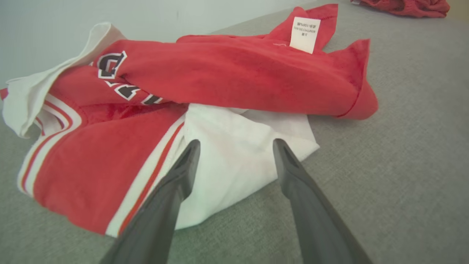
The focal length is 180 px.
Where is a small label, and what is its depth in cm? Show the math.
Location: (305, 28)
Edges: (291, 31), (316, 36)
Span in the image = sqrt((316 - 291)^2 + (36 - 31)^2) = 25 px
Physical span ≈ 2.4 cm
Depth = focal length * physical span / span in the image = 180 * 2.4 / 25 = 17.3 cm
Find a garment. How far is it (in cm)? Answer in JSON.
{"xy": [220, 90], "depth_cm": 13.5}
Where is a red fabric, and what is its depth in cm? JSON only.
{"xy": [406, 9], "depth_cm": 28.8}
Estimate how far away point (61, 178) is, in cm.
11.2
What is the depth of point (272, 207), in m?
0.110
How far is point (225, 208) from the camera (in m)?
0.110
